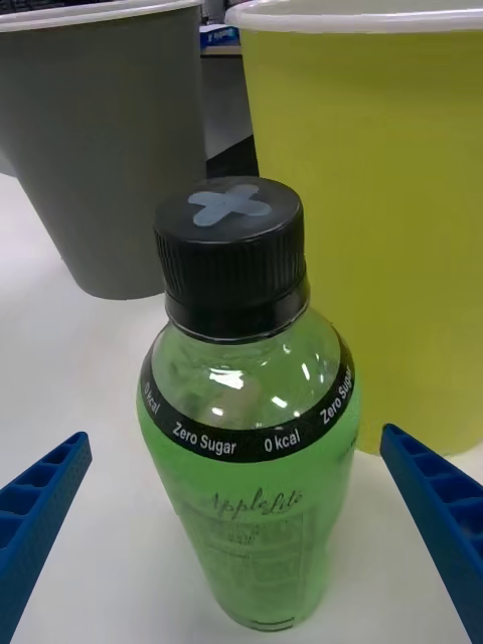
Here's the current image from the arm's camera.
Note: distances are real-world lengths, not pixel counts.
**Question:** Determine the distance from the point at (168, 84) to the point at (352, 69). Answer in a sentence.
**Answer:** The distance is about 22.2 cm.

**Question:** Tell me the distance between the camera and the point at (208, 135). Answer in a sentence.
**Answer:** The depth is 261.8 cm.

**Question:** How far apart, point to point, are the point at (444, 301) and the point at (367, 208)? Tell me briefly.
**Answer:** Somewhere around 4.9 cm.

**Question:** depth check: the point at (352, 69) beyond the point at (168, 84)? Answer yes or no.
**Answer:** no

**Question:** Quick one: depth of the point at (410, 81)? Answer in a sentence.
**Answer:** The point at (410, 81) sits about 10.5 cm away.

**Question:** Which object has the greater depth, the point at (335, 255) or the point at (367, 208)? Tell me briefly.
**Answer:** The point at (335, 255).

